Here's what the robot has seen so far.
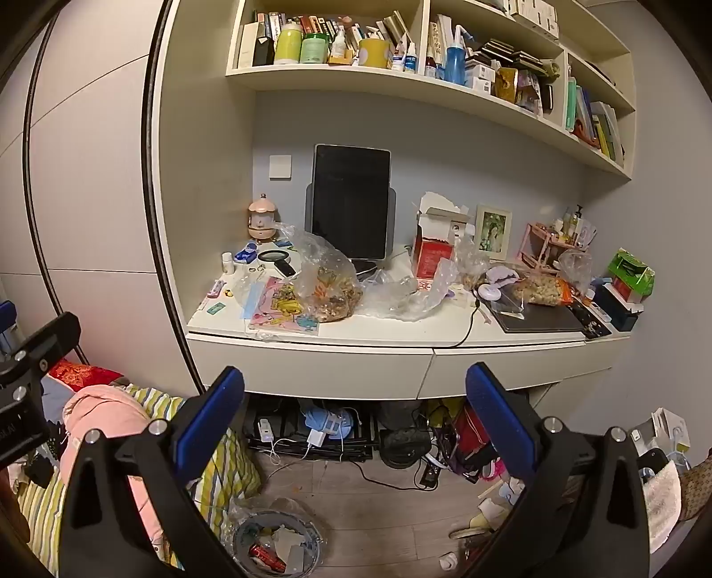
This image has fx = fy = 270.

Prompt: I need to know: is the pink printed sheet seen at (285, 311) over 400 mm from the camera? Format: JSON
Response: {"answer": true}

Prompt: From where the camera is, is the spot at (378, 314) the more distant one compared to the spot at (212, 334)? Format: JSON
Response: {"answer": true}

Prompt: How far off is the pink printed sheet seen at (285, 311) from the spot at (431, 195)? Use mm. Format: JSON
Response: {"answer_mm": 603}

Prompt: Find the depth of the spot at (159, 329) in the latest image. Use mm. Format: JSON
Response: {"answer_mm": 611}

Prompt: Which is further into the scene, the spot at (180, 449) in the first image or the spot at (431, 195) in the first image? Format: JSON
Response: {"answer": "spot at (431, 195) in the first image"}

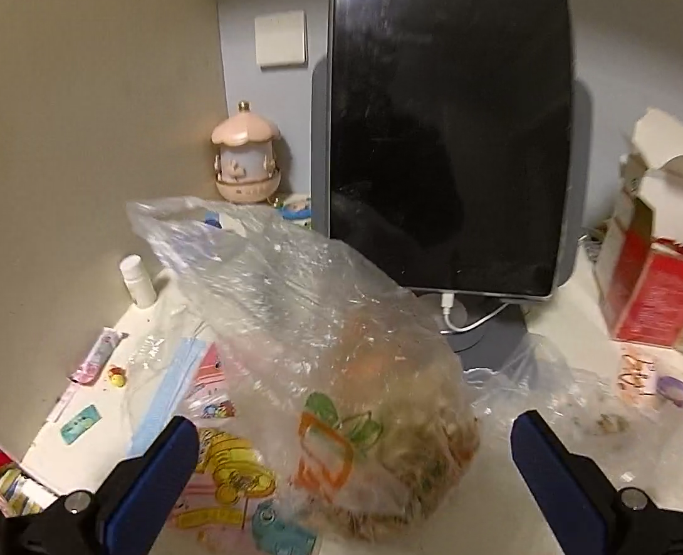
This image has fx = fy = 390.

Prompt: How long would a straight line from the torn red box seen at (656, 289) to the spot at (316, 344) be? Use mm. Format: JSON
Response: {"answer_mm": 376}

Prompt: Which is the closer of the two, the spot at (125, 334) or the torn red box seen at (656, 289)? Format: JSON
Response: {"answer": "torn red box seen at (656, 289)"}

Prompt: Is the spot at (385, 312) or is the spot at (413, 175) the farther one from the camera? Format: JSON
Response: {"answer": "spot at (413, 175)"}

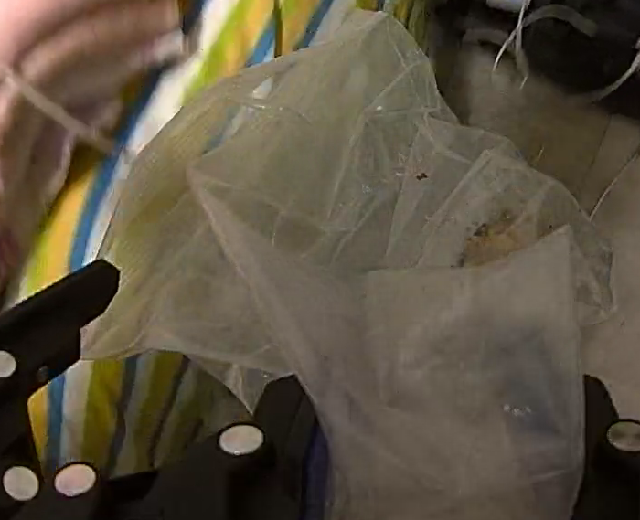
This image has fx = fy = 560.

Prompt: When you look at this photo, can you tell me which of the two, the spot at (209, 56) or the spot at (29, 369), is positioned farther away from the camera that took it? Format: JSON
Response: {"answer": "spot at (209, 56)"}

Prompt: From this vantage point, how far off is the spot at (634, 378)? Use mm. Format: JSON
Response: {"answer_mm": 627}

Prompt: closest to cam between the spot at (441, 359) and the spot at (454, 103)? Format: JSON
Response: {"answer": "spot at (441, 359)"}

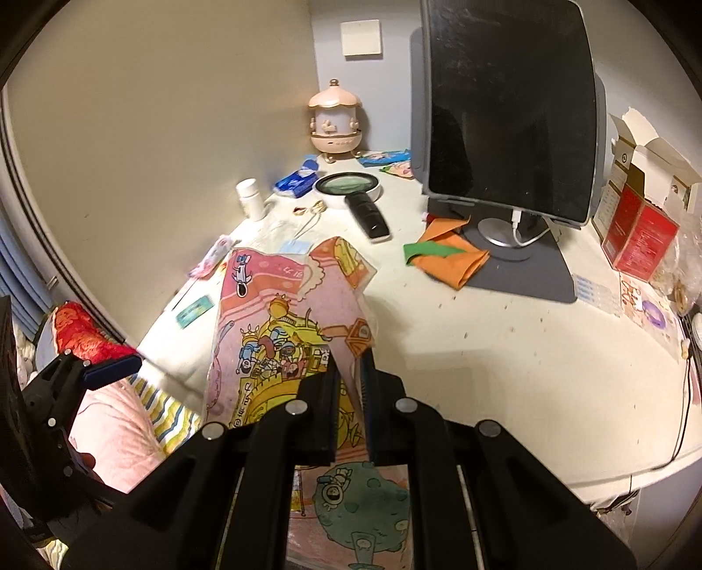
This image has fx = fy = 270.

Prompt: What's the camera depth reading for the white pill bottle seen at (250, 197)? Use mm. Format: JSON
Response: {"answer_mm": 366}

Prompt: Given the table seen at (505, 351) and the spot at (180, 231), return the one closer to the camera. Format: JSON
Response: {"answer": "table seen at (505, 351)"}

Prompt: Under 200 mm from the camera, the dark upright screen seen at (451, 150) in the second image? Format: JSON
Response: {"answer": false}

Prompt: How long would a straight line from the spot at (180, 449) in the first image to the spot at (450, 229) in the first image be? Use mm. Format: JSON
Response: {"answer_mm": 884}

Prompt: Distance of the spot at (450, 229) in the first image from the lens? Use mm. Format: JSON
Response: {"answer_mm": 824}

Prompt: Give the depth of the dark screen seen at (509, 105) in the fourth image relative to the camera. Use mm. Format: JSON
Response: {"answer_mm": 194}

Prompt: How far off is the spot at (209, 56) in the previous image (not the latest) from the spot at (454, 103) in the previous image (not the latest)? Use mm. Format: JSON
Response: {"answer_mm": 478}

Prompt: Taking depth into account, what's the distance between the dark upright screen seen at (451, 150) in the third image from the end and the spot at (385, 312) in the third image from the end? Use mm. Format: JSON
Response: {"answer_mm": 162}

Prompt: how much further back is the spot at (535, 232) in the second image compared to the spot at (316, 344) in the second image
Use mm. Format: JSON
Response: {"answer_mm": 112}

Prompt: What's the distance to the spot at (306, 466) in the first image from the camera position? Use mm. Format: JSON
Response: {"answer_mm": 992}

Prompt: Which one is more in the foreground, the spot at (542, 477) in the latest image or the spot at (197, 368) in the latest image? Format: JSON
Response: {"answer": "spot at (542, 477) in the latest image"}

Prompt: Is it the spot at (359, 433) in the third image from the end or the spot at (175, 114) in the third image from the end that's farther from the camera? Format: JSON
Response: {"answer": "spot at (175, 114) in the third image from the end"}

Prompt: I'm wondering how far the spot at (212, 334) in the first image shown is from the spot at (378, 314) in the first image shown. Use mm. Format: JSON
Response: {"answer_mm": 403}

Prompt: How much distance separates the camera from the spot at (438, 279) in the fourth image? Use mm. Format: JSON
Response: {"answer_mm": 281}

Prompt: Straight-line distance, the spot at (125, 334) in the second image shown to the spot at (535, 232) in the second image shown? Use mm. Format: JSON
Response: {"answer_mm": 458}

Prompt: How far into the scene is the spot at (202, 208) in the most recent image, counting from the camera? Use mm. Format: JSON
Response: {"answer_mm": 311}

